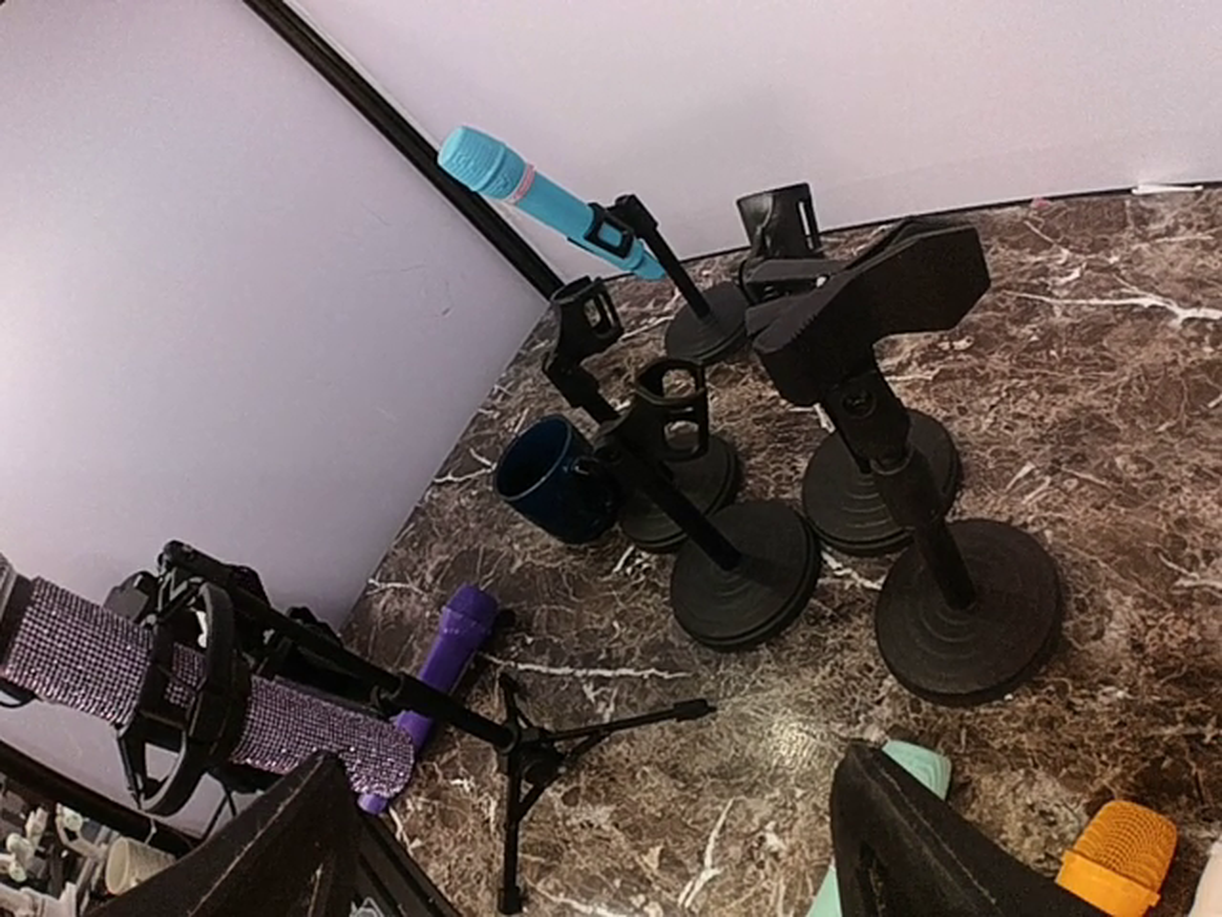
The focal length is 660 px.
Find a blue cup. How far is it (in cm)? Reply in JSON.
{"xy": [566, 476], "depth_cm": 52.4}
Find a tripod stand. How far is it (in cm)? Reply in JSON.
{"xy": [537, 755], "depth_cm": 41.8}
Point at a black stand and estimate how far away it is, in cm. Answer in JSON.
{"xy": [711, 478], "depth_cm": 50.1}
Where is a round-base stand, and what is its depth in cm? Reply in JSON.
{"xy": [961, 658], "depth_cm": 29.0}
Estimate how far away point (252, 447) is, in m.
0.755
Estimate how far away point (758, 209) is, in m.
0.313
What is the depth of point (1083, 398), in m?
0.334
